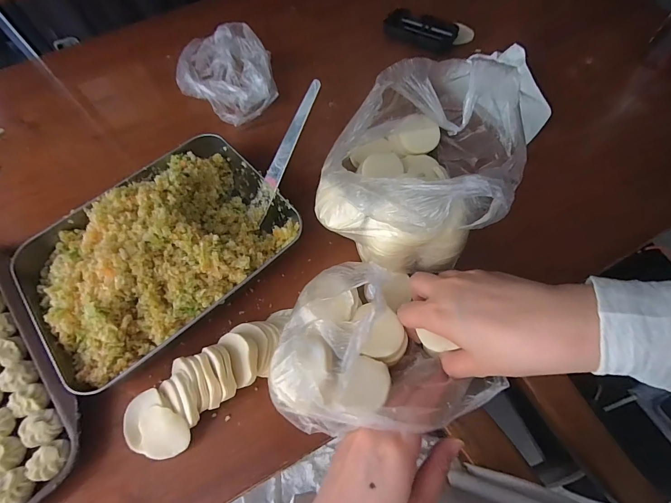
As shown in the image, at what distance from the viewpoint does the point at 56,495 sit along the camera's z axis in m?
0.287

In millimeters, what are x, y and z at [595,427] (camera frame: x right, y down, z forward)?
(324, 219, 430)

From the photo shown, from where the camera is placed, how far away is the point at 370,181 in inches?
9.54

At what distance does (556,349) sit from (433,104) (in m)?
0.232

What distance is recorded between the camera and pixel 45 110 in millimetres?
576

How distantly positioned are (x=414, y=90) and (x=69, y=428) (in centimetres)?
43.1

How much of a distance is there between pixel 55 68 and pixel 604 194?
1.009 metres

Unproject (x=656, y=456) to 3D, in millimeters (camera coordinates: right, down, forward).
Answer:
(547, 350, 589)

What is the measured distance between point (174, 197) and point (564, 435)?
0.545m

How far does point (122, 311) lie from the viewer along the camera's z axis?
319 millimetres

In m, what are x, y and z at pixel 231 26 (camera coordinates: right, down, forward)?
(-0.149, -0.321, 0.493)

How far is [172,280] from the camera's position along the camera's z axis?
0.322 m

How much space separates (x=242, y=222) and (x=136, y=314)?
13.8cm

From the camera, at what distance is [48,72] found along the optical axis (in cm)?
70.9

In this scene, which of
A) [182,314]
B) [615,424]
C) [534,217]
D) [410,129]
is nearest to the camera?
[182,314]

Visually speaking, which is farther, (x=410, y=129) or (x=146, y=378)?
(x=410, y=129)

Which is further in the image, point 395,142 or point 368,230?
point 395,142

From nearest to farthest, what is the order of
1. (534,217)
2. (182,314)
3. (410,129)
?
1. (182,314)
2. (410,129)
3. (534,217)

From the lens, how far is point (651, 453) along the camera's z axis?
1.936ft

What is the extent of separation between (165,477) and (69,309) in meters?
0.174

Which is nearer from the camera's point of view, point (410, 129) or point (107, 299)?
point (107, 299)

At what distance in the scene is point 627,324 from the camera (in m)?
0.191

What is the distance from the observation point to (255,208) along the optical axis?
385mm
